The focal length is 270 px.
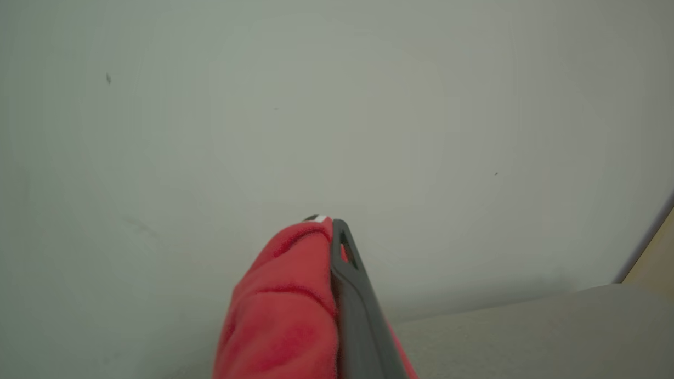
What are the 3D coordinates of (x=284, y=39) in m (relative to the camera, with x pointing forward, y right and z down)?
(0.275, -0.053, -0.149)

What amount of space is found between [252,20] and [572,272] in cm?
79.4

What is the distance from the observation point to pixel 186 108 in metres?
0.27

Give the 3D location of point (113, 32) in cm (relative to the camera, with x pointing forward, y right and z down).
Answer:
(23.2, -19.6, -13.8)

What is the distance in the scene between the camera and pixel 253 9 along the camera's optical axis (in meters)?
0.26

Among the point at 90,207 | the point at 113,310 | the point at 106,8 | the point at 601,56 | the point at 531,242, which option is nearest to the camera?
the point at 106,8

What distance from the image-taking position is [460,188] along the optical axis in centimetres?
41.3

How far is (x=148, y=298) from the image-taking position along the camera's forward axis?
1.107 feet

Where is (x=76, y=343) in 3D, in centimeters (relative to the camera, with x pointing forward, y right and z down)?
(33.1, -36.1, 21.1)

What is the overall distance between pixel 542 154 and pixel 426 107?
0.24 meters

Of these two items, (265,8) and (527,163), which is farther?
(527,163)

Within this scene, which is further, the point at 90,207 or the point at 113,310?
the point at 113,310

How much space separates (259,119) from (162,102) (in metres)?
0.09

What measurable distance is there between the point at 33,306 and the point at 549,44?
742 millimetres

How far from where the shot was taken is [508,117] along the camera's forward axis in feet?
1.27

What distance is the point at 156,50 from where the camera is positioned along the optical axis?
24.7 centimetres

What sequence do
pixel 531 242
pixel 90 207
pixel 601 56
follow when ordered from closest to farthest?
pixel 90 207 < pixel 601 56 < pixel 531 242

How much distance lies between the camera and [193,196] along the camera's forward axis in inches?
12.02

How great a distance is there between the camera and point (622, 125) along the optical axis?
0.46 meters

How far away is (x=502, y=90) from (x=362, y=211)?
246mm

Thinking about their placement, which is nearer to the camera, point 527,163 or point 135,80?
point 135,80

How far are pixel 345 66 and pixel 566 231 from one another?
55.4cm

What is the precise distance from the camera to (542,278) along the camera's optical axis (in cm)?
57.2
